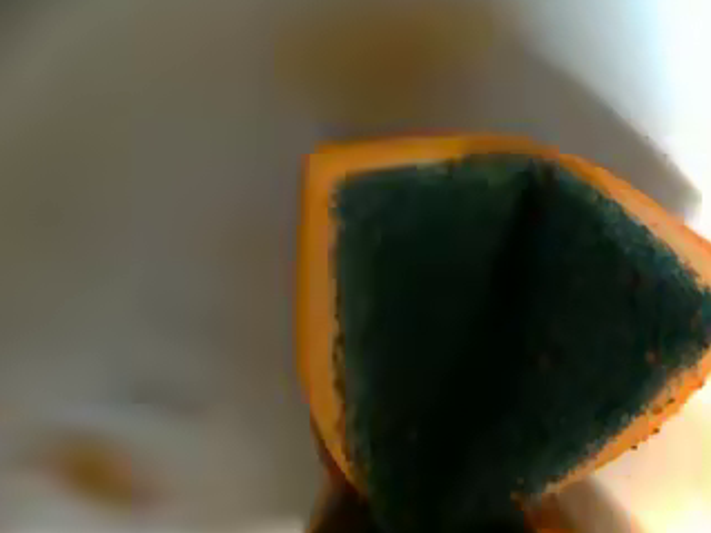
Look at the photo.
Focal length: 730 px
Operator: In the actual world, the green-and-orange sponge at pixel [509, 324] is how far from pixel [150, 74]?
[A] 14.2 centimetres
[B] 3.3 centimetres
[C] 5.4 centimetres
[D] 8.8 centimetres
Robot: [C] 5.4 centimetres
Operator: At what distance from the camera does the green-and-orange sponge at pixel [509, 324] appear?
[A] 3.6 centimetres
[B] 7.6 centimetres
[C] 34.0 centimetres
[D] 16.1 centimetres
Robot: [B] 7.6 centimetres
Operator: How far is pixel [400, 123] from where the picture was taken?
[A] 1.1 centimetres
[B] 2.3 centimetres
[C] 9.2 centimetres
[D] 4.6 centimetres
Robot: [C] 9.2 centimetres
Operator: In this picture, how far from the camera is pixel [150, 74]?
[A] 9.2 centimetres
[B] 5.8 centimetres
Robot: [A] 9.2 centimetres
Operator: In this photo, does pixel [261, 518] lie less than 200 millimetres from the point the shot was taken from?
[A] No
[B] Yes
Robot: [B] Yes
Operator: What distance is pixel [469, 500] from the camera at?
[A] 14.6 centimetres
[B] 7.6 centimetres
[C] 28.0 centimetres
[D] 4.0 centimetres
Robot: [B] 7.6 centimetres
